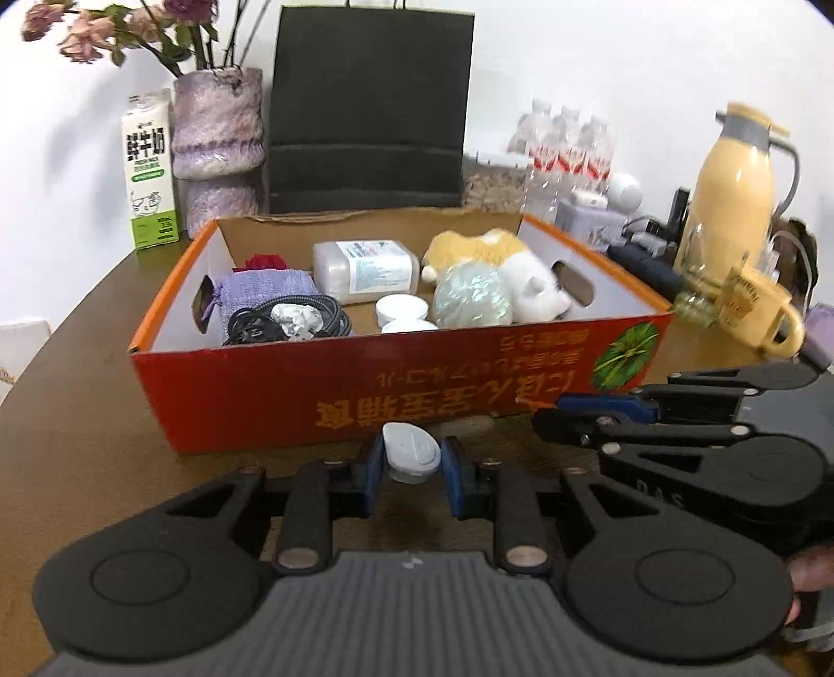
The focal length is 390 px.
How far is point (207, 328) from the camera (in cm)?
24.4
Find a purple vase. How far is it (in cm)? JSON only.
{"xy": [217, 141], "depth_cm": 39.0}
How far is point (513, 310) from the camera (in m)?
0.314
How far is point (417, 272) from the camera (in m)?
0.338
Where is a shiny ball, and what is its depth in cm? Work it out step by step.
Pixel: (469, 302)
Edge pixels: (433, 297), (508, 292)
Size in pixels = √((508 − 433)² + (297 − 292)²) = 75 px
Actual size ≈ 5.9 cm
Depth = focal length × actual size / size in pixels = 390 × 5.9 / 75 = 30.7 cm
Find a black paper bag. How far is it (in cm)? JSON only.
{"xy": [365, 104], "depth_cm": 41.8}
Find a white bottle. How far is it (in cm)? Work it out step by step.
Pixel: (365, 271)
Edge pixels: (313, 273), (419, 270)
Size in pixels = √((419 − 313)² + (273 − 270)²) = 106 px
Actual size ≈ 9.2 cm
Depth = focal length × actual size / size in pixels = 390 × 9.2 / 106 = 33.8 cm
